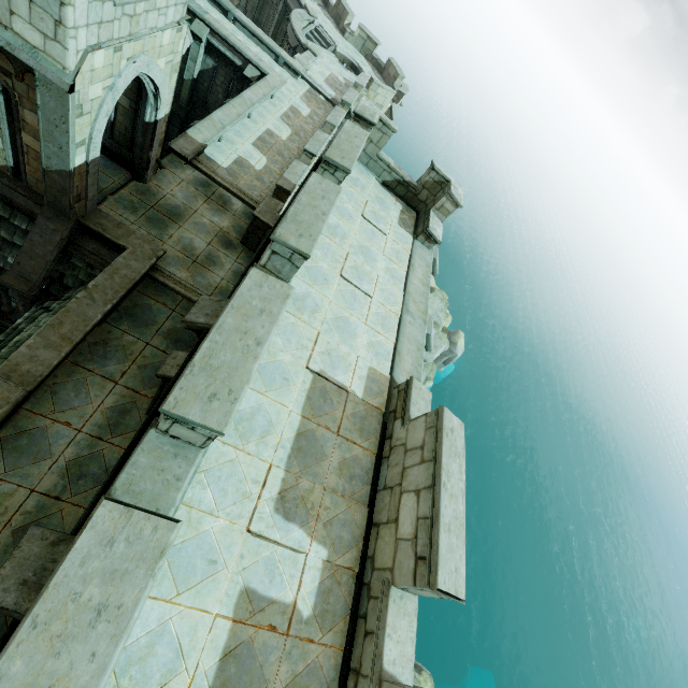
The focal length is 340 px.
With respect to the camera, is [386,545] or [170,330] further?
[170,330]

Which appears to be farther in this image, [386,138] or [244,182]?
[244,182]

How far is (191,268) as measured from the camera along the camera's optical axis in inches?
432

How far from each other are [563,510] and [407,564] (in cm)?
6870

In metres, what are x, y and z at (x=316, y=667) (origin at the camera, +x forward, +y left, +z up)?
(4.09, 0.33, -3.84)

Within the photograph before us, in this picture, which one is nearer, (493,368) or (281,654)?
(281,654)

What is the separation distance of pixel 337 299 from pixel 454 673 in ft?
136

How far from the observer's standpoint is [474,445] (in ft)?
165

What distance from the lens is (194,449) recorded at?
384cm

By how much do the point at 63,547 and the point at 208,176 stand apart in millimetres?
13232

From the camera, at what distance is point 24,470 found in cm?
684

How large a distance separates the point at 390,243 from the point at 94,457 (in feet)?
28.8

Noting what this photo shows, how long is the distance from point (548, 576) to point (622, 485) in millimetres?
40484

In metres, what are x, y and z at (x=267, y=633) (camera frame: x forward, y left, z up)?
(3.95, 0.88, -3.33)

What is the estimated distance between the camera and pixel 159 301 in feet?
32.7

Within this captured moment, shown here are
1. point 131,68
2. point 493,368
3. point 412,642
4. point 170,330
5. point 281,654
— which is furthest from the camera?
point 493,368

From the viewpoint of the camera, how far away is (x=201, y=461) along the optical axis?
171 inches

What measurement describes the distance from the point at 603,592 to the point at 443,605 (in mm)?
25667

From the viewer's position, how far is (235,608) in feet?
12.8

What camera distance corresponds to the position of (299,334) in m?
6.20

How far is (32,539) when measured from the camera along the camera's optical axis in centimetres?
332

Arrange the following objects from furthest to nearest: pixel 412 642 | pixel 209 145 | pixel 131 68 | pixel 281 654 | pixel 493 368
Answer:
pixel 493 368
pixel 209 145
pixel 131 68
pixel 412 642
pixel 281 654

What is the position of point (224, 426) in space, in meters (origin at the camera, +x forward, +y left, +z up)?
(3.33, 1.16, -0.80)
